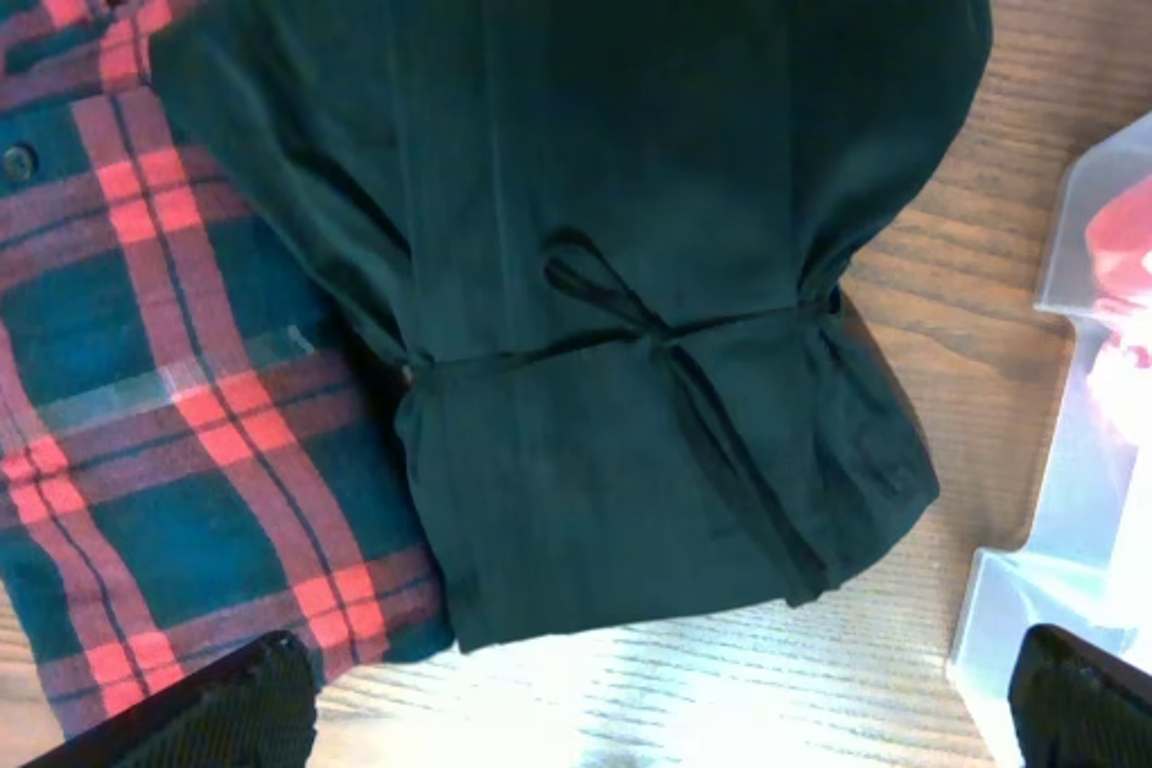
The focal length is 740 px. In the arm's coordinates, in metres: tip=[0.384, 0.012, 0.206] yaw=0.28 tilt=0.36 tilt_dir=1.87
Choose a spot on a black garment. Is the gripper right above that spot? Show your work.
Black garment: pixel (622, 339)
Where the gripper would land: (646, 457)
Offset right in the picture: about -0.009 m
Offset up in the picture: about 0.041 m
Picture right, in the arm's axes = (cos(yaw), sin(yaw)) = (cos(0.28), sin(0.28)) = (0.961, 0.276)
Picture up, in the arm's axes = (-sin(yaw), cos(yaw)) = (-0.276, 0.961)
Move = offset right * picture right + offset up * picture up = -0.009 * (0.961, 0.276) + 0.041 * (-0.276, 0.961) = (-0.020, 0.037) m
Target = tip + move = (0.384, 0.012) + (-0.020, 0.037) = (0.364, 0.049) m
Length of the move = sqrt((-0.020)^2 + 0.037^2) = 0.042 m
Lined up (within 0.02 m)? 0.042 >= 0.02, so no
